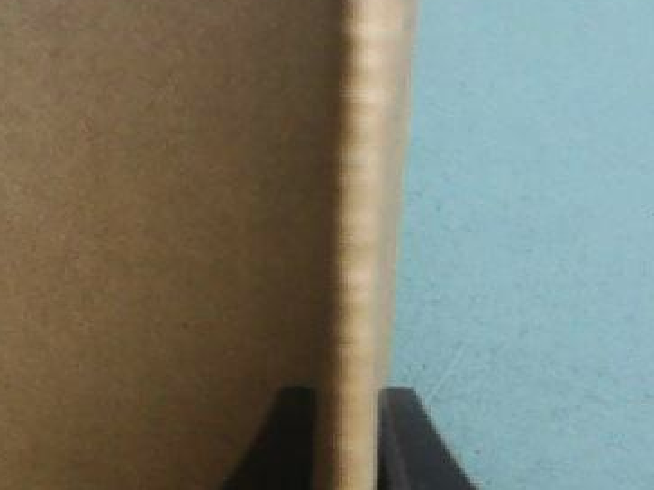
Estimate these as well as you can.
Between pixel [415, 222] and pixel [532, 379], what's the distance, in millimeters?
73 mm
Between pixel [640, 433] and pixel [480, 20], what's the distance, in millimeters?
172 mm
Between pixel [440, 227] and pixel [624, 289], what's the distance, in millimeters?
73 mm
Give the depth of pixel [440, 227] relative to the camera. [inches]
13.5 in
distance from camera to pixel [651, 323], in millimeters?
334 mm
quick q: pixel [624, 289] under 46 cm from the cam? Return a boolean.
true
